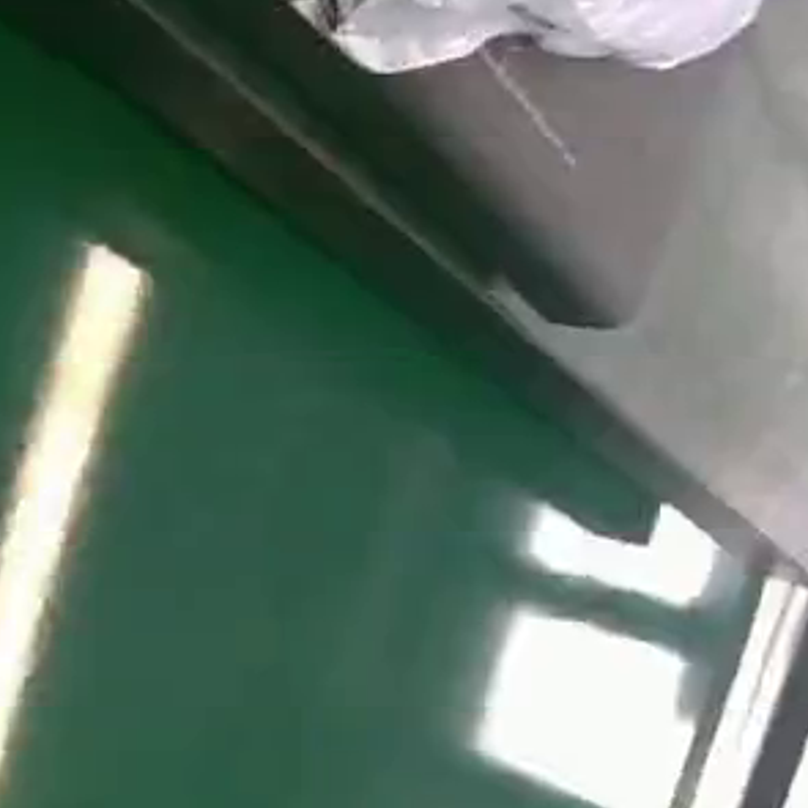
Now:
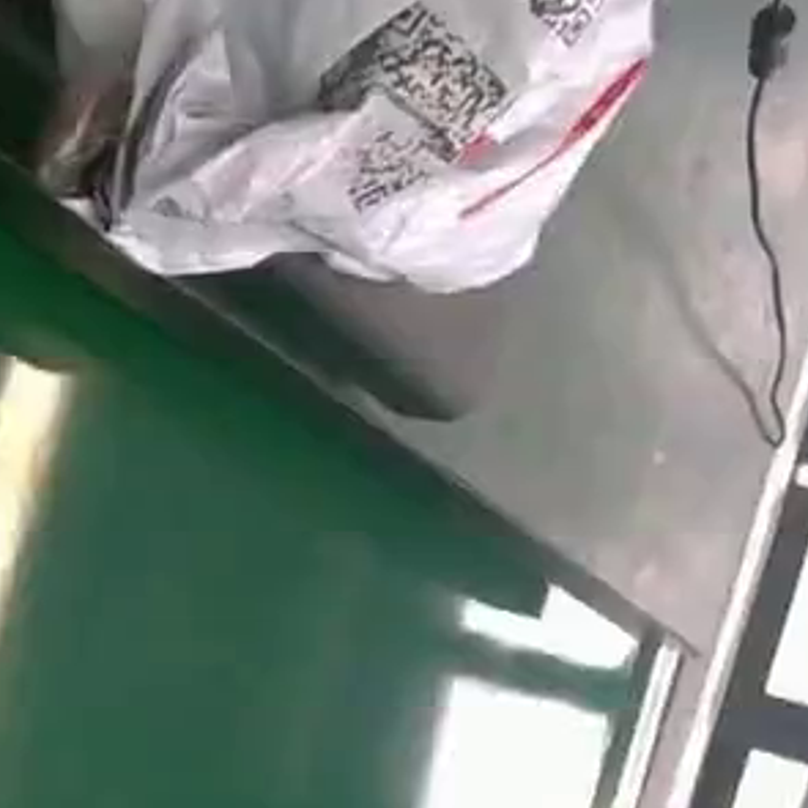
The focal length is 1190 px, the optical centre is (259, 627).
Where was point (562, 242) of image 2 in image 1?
[717, 137]
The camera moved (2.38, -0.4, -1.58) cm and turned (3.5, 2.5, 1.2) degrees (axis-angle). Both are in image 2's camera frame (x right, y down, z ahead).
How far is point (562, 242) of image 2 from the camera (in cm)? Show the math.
In image 1: (717, 137)
Lens distortion: small
Without the rotation = (717, 137) rotated by (-3.5, -2.5, -1.2) degrees = (640, 218)
Shift in x = 640 - 562 = 78 px
Pixels from centre = 640 - 259 = 381 px
Depth = (focal length · move right - pixels from centre · move ahead) / shift = (1190 · 2.38 - 381 · (-1.58)) / 78 = (2832.2 - (-601.98)) / 78 = 3434.18 / 78 = 44.0 cm
